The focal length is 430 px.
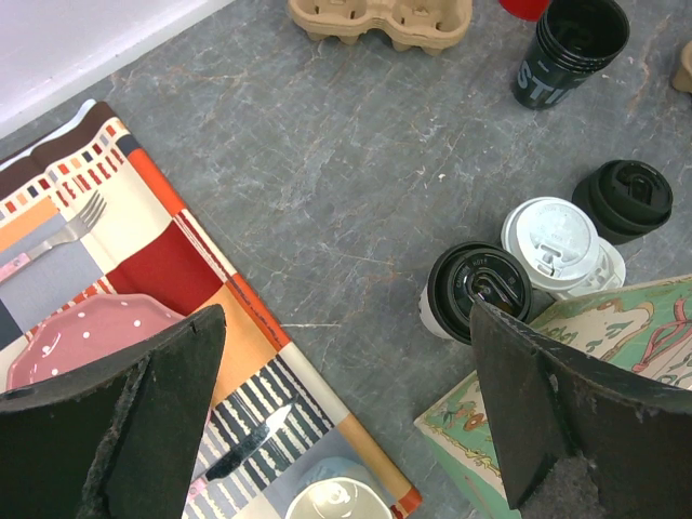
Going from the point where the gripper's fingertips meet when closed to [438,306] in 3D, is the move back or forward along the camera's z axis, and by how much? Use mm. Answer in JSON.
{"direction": "forward", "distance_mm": 195}

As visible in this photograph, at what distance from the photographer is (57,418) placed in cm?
6.5

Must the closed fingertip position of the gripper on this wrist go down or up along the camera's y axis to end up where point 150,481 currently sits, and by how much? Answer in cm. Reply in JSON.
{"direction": "down", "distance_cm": 3.1}

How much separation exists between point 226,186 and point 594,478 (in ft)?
1.530

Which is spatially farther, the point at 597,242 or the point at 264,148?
the point at 264,148

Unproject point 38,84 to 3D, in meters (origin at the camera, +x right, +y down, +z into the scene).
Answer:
(-0.374, -0.210, 0.499)

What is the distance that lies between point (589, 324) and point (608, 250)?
17.5 cm

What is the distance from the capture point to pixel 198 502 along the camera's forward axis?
1.324 feet

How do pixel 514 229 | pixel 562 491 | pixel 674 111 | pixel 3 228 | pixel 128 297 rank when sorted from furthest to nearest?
pixel 674 111 > pixel 3 228 > pixel 128 297 > pixel 514 229 > pixel 562 491

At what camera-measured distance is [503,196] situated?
49.8cm

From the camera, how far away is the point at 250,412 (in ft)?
1.391

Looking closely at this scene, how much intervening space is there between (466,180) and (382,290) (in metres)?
0.168

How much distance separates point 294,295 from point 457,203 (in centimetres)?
21.5

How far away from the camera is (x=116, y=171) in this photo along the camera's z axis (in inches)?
18.79

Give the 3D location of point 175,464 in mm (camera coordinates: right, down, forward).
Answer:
(-45, 52, 107)

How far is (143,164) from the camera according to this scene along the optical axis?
0.470m

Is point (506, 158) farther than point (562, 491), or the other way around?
point (506, 158)

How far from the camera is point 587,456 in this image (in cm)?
7.6

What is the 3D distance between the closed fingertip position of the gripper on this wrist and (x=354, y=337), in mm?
308

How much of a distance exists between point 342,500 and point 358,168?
341mm

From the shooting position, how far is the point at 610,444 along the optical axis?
0.070 metres

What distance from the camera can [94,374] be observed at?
86 mm

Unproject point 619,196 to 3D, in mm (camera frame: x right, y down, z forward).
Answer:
(279, -68, 439)

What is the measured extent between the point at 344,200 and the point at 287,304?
0.134 meters

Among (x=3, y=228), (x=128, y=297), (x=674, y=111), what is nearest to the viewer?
(x=128, y=297)

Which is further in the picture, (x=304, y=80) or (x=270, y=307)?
(x=304, y=80)

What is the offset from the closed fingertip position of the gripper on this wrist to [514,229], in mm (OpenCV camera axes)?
(147, -47, 231)
